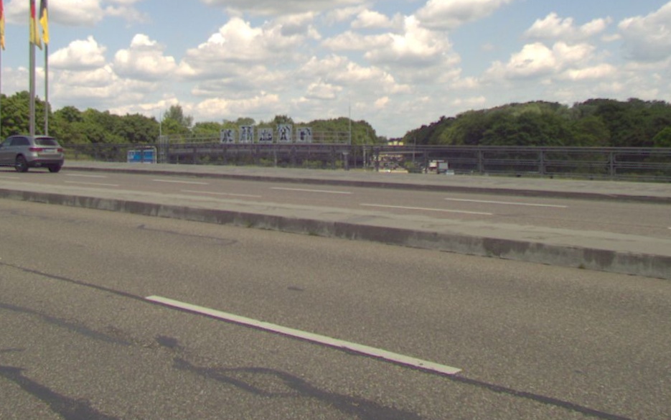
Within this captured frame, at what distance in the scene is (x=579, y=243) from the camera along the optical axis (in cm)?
768

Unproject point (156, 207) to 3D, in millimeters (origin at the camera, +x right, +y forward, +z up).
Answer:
(-2990, 11761, 27)

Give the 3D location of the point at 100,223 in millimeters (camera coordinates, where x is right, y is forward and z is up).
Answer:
(-3757, 11190, -214)

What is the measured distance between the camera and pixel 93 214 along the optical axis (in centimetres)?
1229

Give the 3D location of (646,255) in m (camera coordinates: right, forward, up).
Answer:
(2.92, 7.22, -0.39)

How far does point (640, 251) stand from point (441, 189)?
1508cm

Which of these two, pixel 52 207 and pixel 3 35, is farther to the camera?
pixel 3 35

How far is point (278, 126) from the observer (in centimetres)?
6305

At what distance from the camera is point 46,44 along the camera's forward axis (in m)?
74.2

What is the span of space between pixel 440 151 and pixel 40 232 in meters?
19.0

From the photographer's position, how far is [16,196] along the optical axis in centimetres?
1467

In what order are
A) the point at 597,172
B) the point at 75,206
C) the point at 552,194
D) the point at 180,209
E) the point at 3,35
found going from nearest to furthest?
1. the point at 180,209
2. the point at 75,206
3. the point at 552,194
4. the point at 597,172
5. the point at 3,35

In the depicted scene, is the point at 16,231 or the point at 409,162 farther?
the point at 409,162

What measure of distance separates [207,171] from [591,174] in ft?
52.6

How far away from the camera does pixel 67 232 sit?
1018 centimetres

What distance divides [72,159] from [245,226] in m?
22.2

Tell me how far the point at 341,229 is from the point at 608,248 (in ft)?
10.7

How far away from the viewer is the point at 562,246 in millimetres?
7675

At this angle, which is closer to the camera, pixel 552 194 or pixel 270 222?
pixel 270 222

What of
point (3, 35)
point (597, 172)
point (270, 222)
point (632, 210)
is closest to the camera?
point (270, 222)

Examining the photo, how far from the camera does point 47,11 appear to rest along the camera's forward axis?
246 feet

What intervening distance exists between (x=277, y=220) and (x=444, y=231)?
254 cm

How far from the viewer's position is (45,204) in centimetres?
1389
